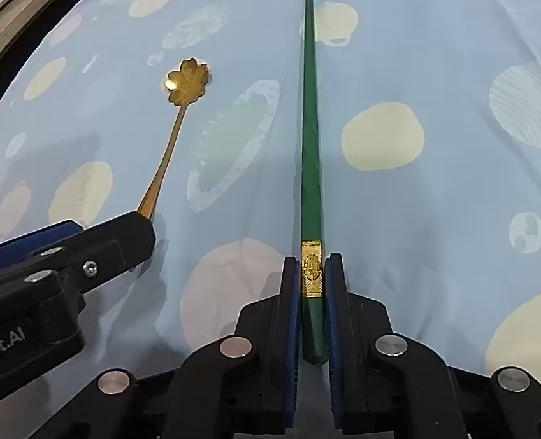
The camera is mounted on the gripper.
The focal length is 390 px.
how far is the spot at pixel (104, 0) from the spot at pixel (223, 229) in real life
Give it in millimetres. 339 mm
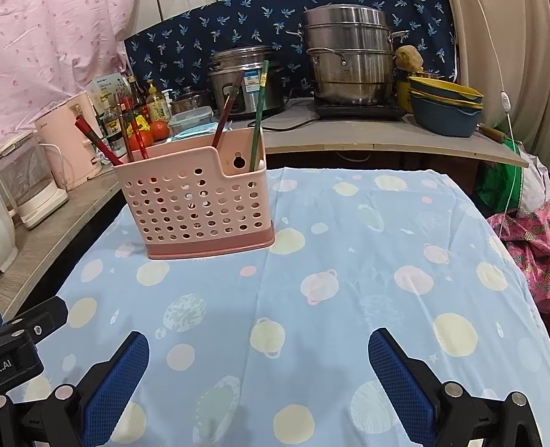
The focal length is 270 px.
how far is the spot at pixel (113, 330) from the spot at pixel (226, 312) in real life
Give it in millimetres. 141 mm
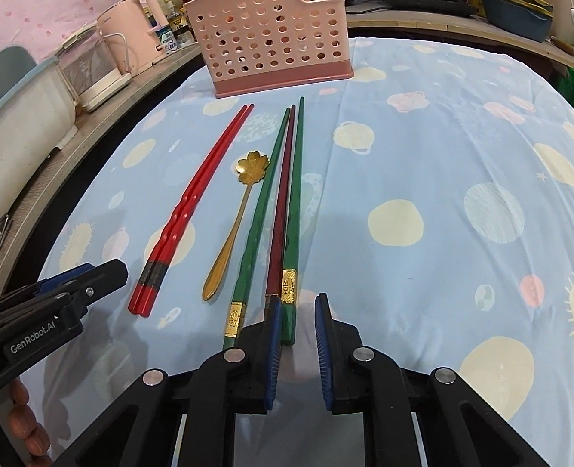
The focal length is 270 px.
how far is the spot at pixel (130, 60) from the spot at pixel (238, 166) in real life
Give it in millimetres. 645 mm
